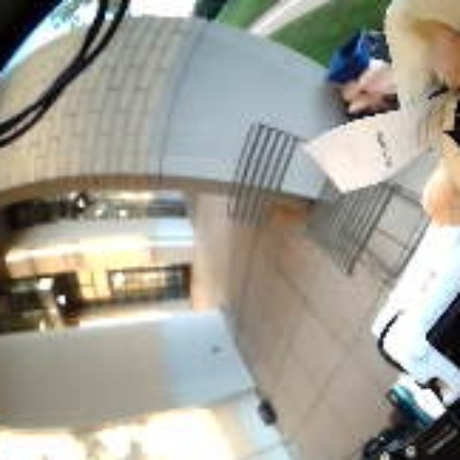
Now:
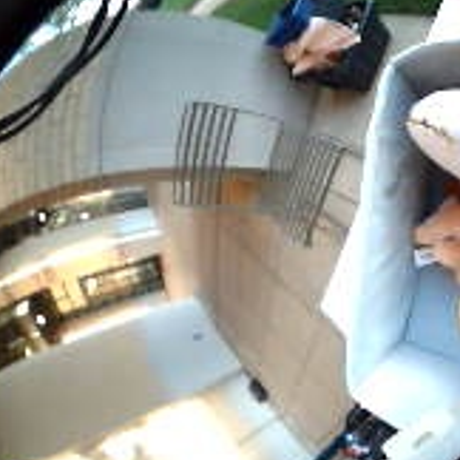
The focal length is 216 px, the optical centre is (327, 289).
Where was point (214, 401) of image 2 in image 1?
[220, 415]
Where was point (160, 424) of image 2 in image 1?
[162, 426]
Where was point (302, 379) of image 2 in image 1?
[316, 407]
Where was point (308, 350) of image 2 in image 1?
[327, 379]
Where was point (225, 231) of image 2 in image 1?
[262, 252]
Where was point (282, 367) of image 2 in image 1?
[297, 392]
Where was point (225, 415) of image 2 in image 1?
[229, 431]
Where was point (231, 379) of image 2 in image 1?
[241, 396]
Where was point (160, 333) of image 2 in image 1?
[179, 339]
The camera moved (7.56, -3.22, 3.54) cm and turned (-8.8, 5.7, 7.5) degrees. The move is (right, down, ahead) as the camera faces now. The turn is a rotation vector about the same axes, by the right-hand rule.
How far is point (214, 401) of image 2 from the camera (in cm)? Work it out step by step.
Same point in image 1: (220, 415)
Lens distortion: too large to triangulate
Estimated depth ≈ 265.6 cm
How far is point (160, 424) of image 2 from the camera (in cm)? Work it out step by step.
Same point in image 1: (162, 426)
Lens distortion: too large to triangulate
Estimated depth ≈ 208.3 cm
